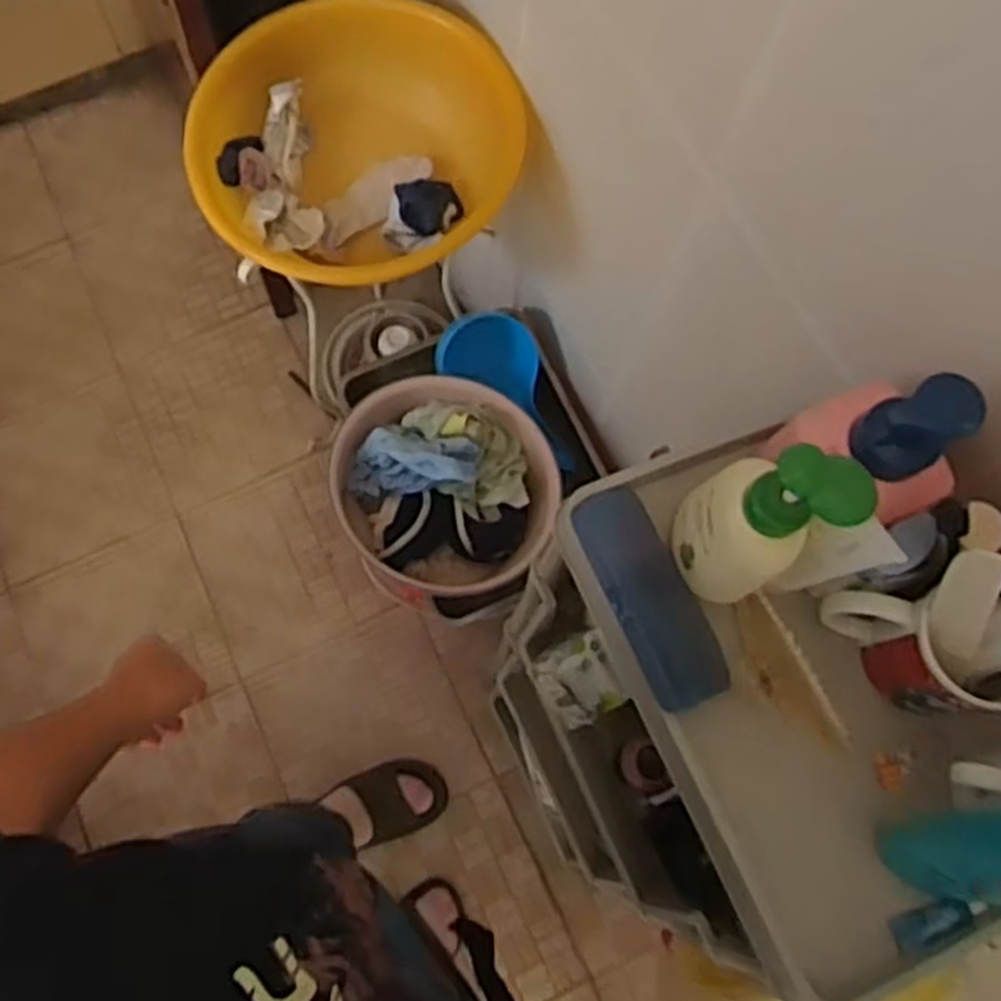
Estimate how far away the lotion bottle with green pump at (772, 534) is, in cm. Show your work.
Opposite edges: (683, 578), (860, 464)
Physical size ~ 12.3 cm
Apparent size = sqrt((860 - 683)**2 + (578 - 464)**2) = 211 px
Focal length ~ 930 px
Depth = focal length * physical size / apparent size = 930 * 12.3 / 211 = 54.2 cm
